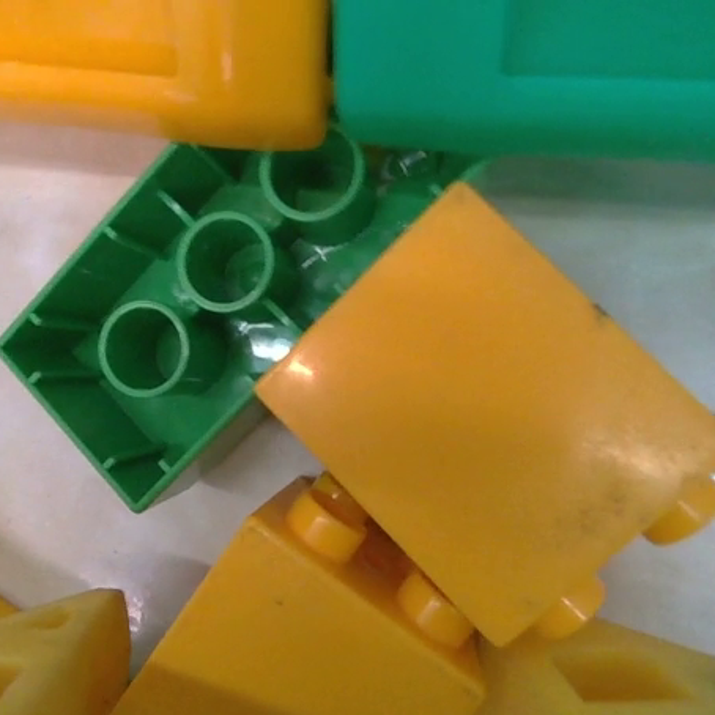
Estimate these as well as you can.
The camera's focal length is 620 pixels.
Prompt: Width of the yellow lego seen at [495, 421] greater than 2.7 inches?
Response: No

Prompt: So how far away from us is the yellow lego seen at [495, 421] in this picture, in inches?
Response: 2.4

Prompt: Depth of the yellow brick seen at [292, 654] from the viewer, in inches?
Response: 2.6

